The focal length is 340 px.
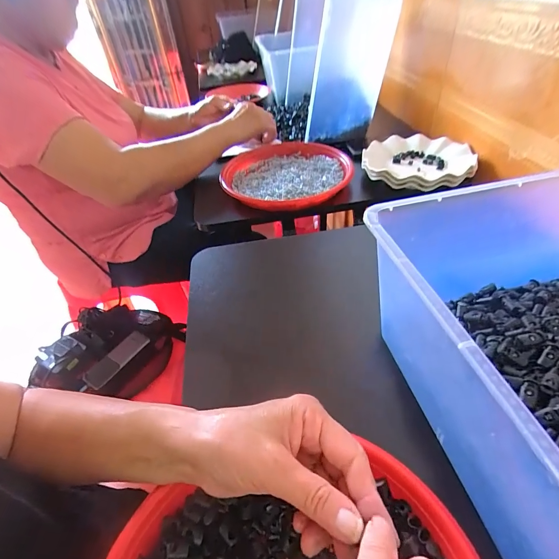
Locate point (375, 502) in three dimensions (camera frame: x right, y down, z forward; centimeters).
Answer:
(5.2, 12.2, 18.6)

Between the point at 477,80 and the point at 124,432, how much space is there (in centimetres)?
82.8

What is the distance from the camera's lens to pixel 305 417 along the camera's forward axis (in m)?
0.214

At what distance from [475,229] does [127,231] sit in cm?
67.5

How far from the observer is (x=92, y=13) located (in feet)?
6.021

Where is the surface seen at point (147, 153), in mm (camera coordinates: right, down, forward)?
(-221, -211, 566)

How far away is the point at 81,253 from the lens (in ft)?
2.554

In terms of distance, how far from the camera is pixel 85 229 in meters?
0.737

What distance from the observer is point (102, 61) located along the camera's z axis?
202.3 cm

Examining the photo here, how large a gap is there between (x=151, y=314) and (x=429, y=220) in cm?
65.1

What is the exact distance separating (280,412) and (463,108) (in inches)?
25.66

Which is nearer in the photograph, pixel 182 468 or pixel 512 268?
pixel 182 468

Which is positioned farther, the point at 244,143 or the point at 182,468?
the point at 244,143

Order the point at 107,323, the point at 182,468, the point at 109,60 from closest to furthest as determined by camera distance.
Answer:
the point at 182,468 < the point at 107,323 < the point at 109,60

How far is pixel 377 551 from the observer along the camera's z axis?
0.156 meters

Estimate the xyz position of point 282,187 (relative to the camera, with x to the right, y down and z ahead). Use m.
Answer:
(0.006, -0.164, 0.603)

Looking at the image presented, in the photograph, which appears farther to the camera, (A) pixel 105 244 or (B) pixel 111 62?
(B) pixel 111 62

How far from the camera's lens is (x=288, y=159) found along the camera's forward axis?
2.287 ft

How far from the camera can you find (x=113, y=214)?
72.3 centimetres

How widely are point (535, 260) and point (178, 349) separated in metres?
0.645

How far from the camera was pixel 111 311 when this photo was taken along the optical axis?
751 millimetres

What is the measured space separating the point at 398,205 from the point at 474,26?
21.81 inches

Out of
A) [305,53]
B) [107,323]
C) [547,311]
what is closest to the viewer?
[547,311]
